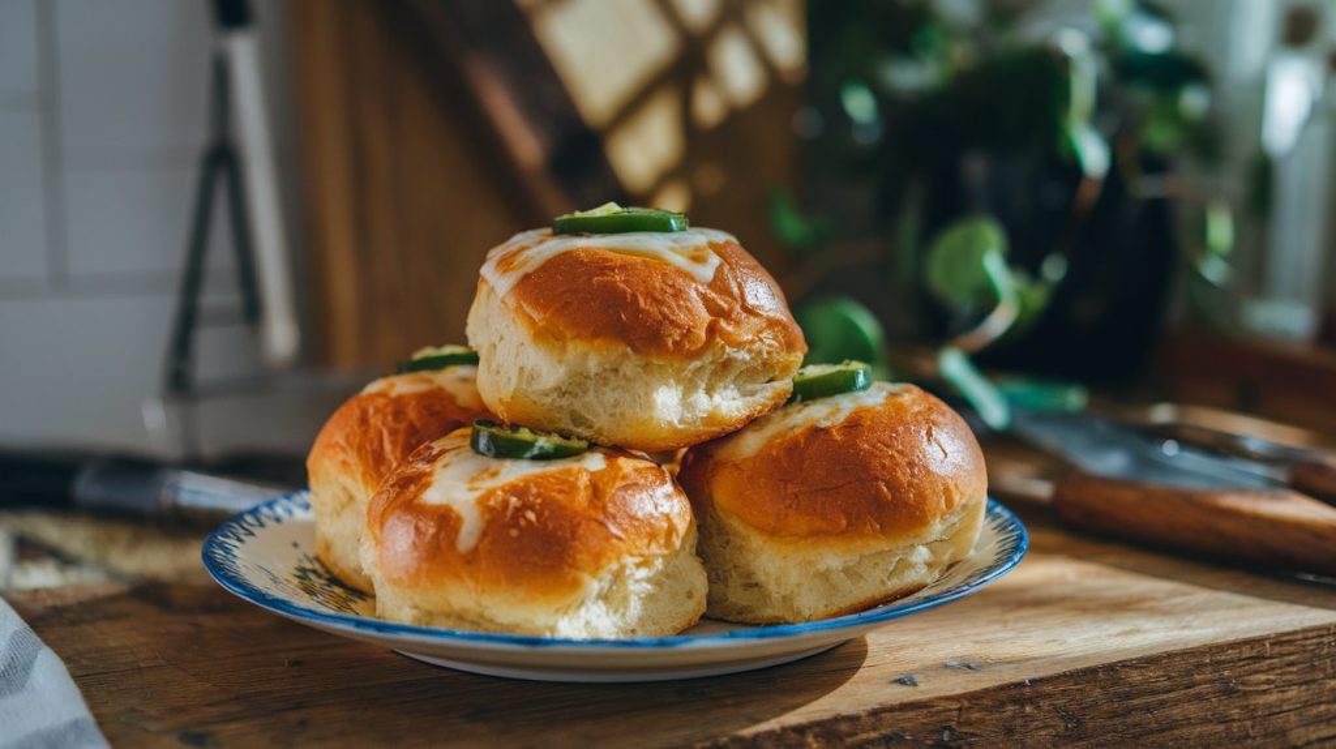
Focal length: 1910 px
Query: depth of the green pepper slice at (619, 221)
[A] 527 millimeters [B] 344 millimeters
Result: A
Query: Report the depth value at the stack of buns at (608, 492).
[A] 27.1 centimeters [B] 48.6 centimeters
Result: B
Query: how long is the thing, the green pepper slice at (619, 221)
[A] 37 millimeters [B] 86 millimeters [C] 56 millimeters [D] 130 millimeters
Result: A
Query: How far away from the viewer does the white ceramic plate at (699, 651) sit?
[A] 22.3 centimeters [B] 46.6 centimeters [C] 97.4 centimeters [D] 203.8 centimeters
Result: B
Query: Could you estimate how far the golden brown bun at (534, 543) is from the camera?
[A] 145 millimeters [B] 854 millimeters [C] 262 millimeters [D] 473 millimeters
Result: D
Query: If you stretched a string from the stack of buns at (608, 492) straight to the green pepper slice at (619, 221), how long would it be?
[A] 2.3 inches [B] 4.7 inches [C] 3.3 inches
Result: C
